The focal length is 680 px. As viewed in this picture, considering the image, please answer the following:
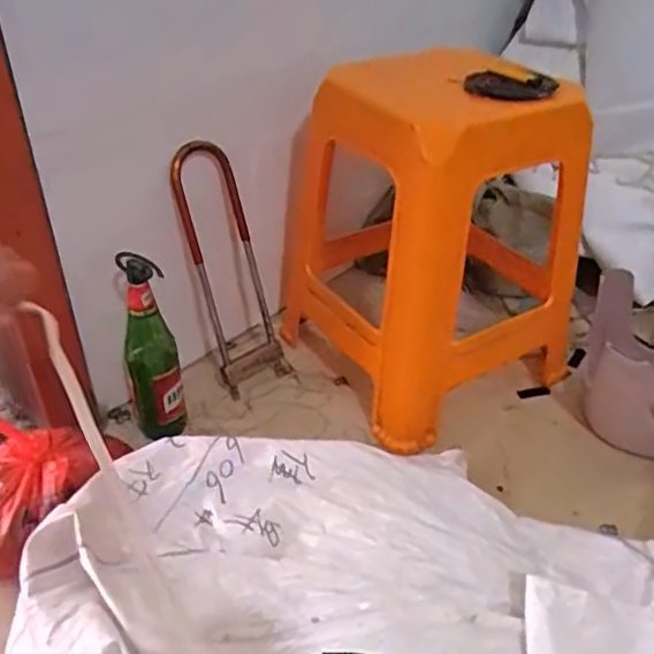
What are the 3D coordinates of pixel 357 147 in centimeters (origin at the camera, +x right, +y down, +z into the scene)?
(5.5, -32.1, 121.4)

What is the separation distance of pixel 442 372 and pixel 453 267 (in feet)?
0.557

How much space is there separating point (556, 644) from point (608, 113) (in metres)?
1.062

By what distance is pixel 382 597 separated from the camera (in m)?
0.691

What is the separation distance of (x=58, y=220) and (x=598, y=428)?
33.89 inches

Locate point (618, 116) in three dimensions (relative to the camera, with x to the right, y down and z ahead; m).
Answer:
(0.587, -0.423, 1.363)

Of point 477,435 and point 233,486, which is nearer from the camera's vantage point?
point 233,486

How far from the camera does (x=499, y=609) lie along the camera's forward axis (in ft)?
2.358

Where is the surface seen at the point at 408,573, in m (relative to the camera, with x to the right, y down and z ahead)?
(0.086, 0.260, 0.714)

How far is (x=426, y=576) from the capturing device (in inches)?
28.20

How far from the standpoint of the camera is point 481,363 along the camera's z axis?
101.4 centimetres

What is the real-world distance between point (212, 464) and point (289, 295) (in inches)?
19.45

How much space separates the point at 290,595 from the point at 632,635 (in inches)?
14.18

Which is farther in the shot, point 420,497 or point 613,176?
point 613,176

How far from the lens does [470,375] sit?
101.8cm

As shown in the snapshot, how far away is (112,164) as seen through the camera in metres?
0.903

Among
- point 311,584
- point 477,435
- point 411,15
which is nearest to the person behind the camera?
point 311,584

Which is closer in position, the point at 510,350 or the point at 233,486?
the point at 233,486

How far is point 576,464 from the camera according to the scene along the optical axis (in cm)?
98.3

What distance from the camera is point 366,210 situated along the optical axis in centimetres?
137.6

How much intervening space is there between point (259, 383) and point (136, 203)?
1.096 feet

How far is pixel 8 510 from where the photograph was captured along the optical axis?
0.776 meters

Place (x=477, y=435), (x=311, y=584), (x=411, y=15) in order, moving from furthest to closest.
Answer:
(x=411, y=15) → (x=477, y=435) → (x=311, y=584)
